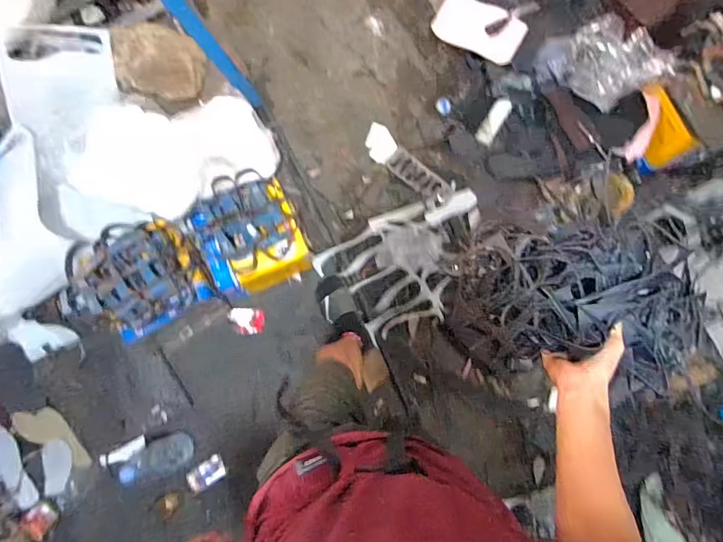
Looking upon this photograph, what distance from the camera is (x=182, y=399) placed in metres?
1.36

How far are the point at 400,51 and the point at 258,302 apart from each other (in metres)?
1.00

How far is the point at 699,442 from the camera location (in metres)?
1.19

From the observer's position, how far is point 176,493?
1.32 meters

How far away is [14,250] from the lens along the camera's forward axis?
1250 millimetres

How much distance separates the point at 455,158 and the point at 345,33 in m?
0.60

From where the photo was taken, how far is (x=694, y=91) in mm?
1253

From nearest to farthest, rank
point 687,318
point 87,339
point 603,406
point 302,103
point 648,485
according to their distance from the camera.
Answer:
1. point 603,406
2. point 687,318
3. point 648,485
4. point 87,339
5. point 302,103

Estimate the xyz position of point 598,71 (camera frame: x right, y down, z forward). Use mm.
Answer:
(743, -622, 1350)

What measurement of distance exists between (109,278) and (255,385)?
1.692 feet

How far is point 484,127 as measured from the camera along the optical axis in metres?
1.54

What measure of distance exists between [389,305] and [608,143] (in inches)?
35.28

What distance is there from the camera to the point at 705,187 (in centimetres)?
143.6

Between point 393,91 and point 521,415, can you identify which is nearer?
point 521,415

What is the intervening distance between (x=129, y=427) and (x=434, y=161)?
1.25 m

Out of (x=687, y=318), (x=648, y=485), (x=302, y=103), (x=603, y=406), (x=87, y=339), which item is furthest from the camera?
(x=302, y=103)

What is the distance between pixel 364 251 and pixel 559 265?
36.54 inches

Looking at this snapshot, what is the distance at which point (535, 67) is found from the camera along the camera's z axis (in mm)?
1482

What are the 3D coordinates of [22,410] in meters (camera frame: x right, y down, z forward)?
(-0.965, 0.399, 1.356)

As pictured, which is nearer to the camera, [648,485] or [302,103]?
[648,485]

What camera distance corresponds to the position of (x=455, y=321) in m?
1.44

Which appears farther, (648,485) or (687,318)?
(648,485)

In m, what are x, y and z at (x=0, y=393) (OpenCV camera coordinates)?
(-1.010, 0.346, 1.341)
